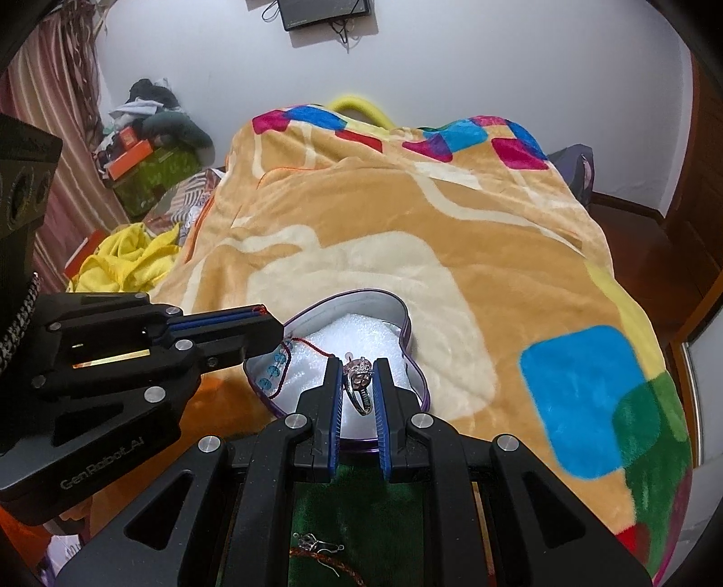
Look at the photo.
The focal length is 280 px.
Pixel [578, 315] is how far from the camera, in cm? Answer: 15.2cm
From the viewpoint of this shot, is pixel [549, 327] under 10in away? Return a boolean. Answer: True
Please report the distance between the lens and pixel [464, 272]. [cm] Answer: 20.3cm
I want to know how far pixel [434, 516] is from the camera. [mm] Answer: 45mm
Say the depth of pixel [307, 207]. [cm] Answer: 27.8cm
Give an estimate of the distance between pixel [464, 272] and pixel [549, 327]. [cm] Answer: 7.8cm
